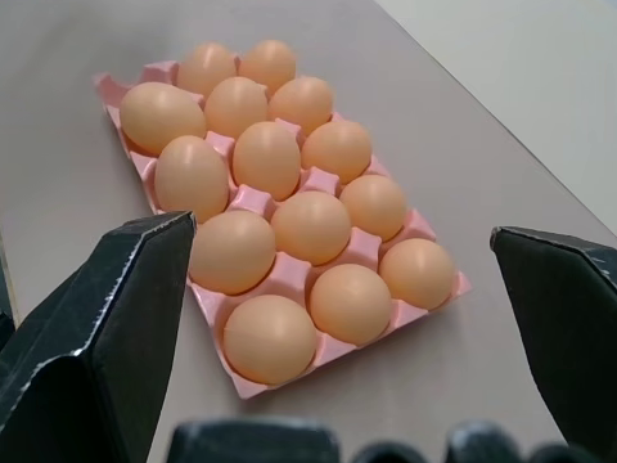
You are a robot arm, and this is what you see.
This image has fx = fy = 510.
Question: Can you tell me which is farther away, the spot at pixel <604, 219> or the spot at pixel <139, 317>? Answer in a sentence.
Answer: Of the two, the spot at pixel <604, 219> and the spot at pixel <139, 317>, the farther is the spot at pixel <604, 219>.

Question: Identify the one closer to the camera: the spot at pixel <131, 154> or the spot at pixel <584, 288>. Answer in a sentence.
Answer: Depth-wise, of the spot at pixel <131, 154> and the spot at pixel <584, 288>, the nearer is the spot at pixel <584, 288>.

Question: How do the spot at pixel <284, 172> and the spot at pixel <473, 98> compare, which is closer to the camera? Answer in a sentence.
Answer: Of the spot at pixel <284, 172> and the spot at pixel <473, 98>, the lower depth value goes to the spot at pixel <284, 172>.

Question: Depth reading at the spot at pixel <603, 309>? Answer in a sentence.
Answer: The spot at pixel <603, 309> appears at a camera distance of 69 millimeters.

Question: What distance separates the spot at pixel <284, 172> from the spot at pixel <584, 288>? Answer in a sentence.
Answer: The spot at pixel <284, 172> and the spot at pixel <584, 288> are 222 millimeters apart.

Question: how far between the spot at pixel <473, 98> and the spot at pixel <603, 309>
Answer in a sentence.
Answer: The actual distance between the spot at pixel <473, 98> and the spot at pixel <603, 309> is close to 419 millimeters.

